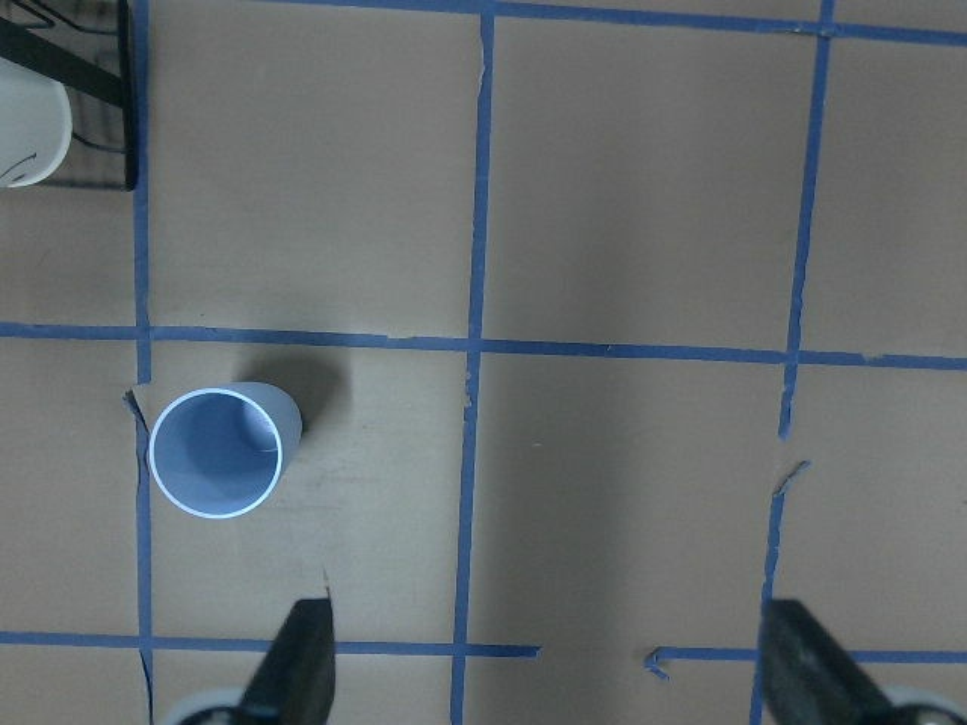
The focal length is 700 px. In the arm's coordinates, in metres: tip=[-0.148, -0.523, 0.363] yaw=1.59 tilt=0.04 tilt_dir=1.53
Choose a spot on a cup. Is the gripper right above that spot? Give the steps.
Cup: at (222, 444)
Spot straight below the gripper: (487, 389)
Gap right in the image ~ -0.191 m
Gap up in the image ~ -0.034 m
Image right, in the arm's axes = (cos(yaw), sin(yaw)) = (cos(1.59), sin(1.59)) = (-0.019, 1.000)
Image up, in the arm's axes = (-sin(yaw), cos(yaw)) = (-1.000, -0.019)
Move = gap right * image right + gap up * image up = -0.191 * (-0.019, 1.000) + (-0.034) * (-1.000, -0.019) = (0.038, -0.190) m
Goal = tip + move = (-0.148, -0.523) + (0.038, -0.190) = (-0.110, -0.713) m
Distance to move = sqrt(0.038**2 + (-0.190)**2) = 0.194 m
Lined up (within 0.02 m)? 0.194 >= 0.02, so no
